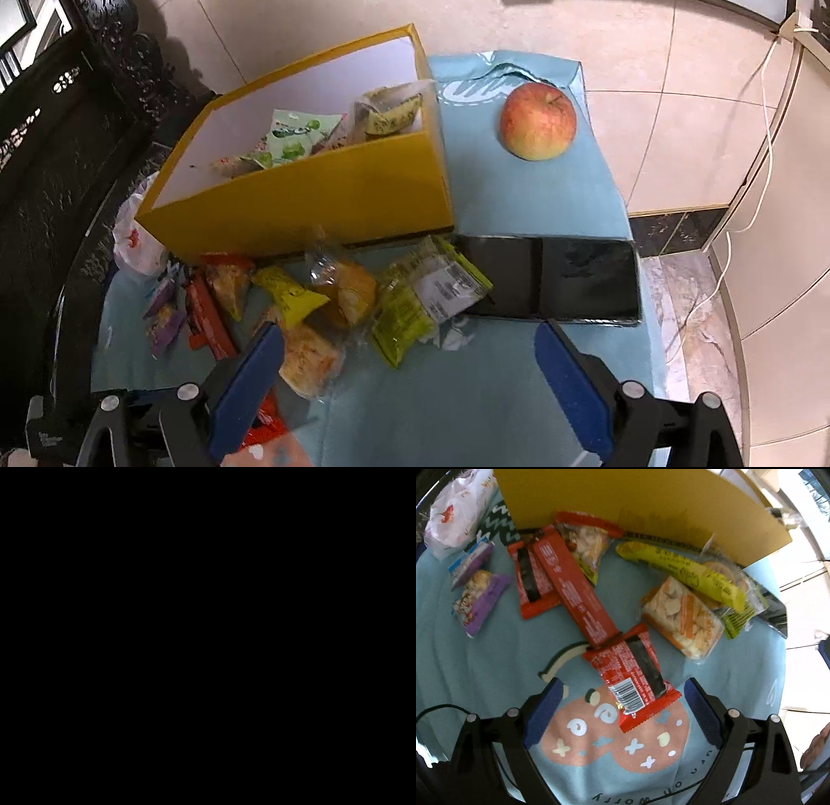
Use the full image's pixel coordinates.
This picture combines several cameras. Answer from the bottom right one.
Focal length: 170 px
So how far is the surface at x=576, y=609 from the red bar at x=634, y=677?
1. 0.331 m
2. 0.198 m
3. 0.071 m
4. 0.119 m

3

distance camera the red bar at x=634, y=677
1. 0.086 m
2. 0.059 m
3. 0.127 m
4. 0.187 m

3

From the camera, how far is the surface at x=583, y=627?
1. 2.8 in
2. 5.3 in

2

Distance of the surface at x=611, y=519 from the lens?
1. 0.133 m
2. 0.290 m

1

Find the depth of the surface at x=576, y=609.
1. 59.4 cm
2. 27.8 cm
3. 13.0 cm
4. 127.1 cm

3

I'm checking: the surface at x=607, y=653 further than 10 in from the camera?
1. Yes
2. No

2

